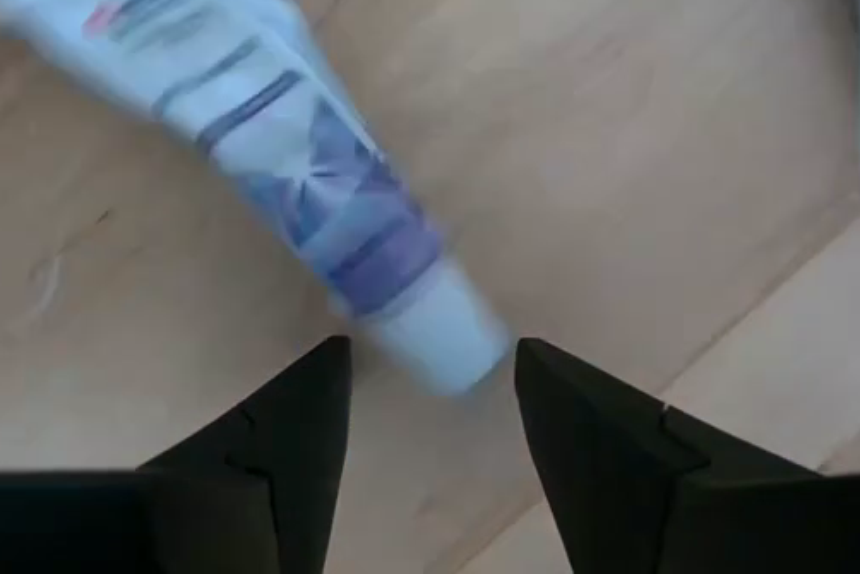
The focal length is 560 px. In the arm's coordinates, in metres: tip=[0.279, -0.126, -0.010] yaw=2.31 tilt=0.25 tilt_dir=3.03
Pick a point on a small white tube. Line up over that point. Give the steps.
Small white tube: pixel (262, 148)
Where the gripper would land: (438, 367)
Gap right in the image ≈ -0.032 m
Gap up in the image ≈ 0.041 m
Image right, in the arm's axes = (cos(yaw), sin(yaw)) = (cos(2.31), sin(2.31)) = (-0.674, 0.739)
Image up, in the arm's axes = (-sin(yaw), cos(yaw)) = (-0.739, -0.674)
Move = gap right × image right + gap up × image up = -0.032 × (-0.674, 0.739) + 0.041 × (-0.739, -0.674) = (-0.009, -0.051) m
Target = tip + move = (0.279, -0.126) + (-0.009, -0.051) = (0.270, -0.177) m
Distance to move = √((-0.009)² + (-0.051)²) = 0.052 m
Already lined up (within 0.02 m)? 0.052 ≥ 0.02, so no
